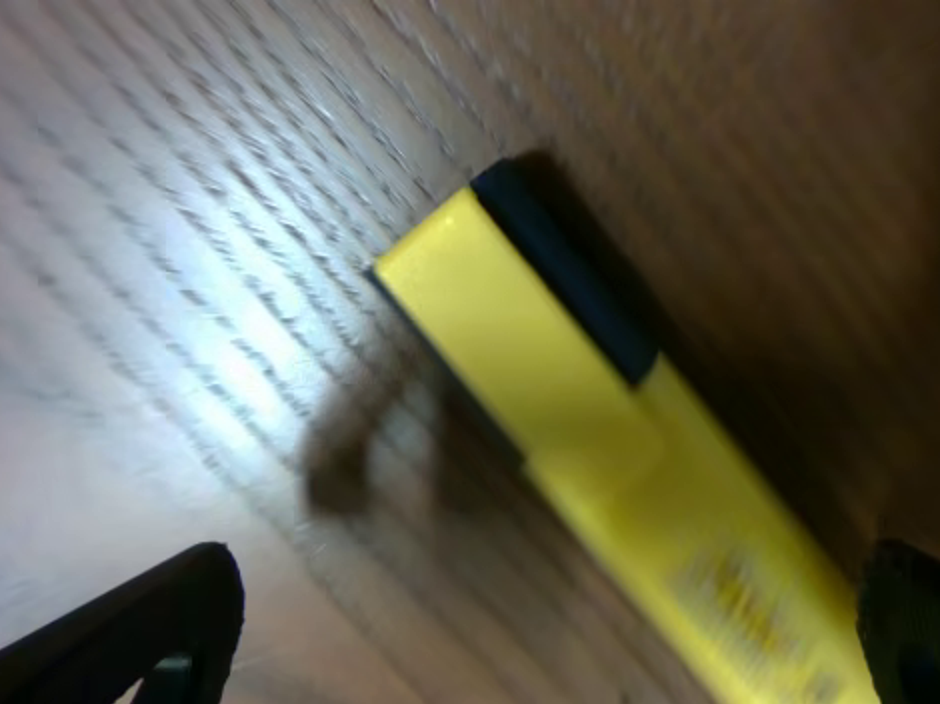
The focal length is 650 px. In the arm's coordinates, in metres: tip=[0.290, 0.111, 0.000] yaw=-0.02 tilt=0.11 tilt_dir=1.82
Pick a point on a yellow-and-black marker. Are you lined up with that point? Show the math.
Yellow-and-black marker: at (663, 499)
Spot straight below the gripper: (546, 535)
Gap right in the picture ≈ 0.016 m
Gap up in the picture ≈ 0.017 m
Picture right, in the arm's axes = (cos(yaw), sin(yaw)) = (cos(-0.02), sin(-0.02)) = (1.000, -0.020)
Picture up, in the arm's axes = (-sin(yaw), cos(yaw)) = (0.020, 1.000)
Move = gap right × picture right + gap up × picture up = 0.016 × (1.000, -0.020) + 0.017 × (0.020, 1.000) = (0.016, 0.017) m
Target = tip + move = (0.290, 0.111) + (0.016, 0.017) = (0.306, 0.128) m
Distance to move = √(0.016² + 0.017²) = 0.023 m
Lined up (within 0.02 m)? 0.023 ≥ 0.02, so no
